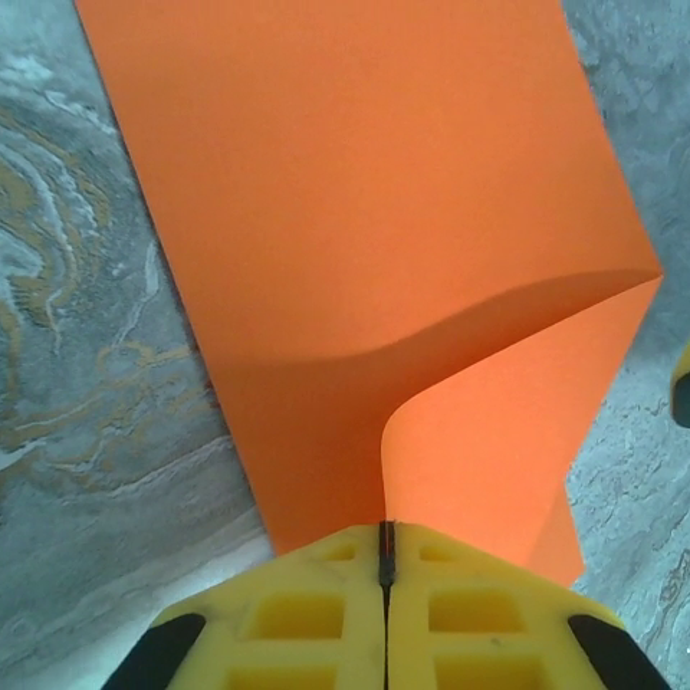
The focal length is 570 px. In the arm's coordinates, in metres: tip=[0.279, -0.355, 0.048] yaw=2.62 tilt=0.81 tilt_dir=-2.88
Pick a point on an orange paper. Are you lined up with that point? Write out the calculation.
Orange paper: pixel (410, 255)
Spot straight below the gripper: (301, 526)
Offset right in the image ~ 0.022 m
Offset up in the image ~ 0.059 m
Image right, in the arm's axes = (cos(yaw), sin(yaw)) = (cos(2.62), sin(2.62)) = (-0.867, 0.498)
Image up, in the arm's axes = (-sin(yaw), cos(yaw)) = (-0.498, -0.867)
Move = offset right * image right + offset up * image up = 0.022 * (-0.867, 0.498) + 0.059 * (-0.498, -0.867) = (-0.048, -0.040) m
Goal = tip + move = (0.279, -0.355) + (-0.048, -0.040) = (0.231, -0.395) m
Distance to move = sqrt((-0.048)**2 + (-0.040)**2) = 0.062 m
Lined up (within 0.02 m)? 0.062 >= 0.02, so no
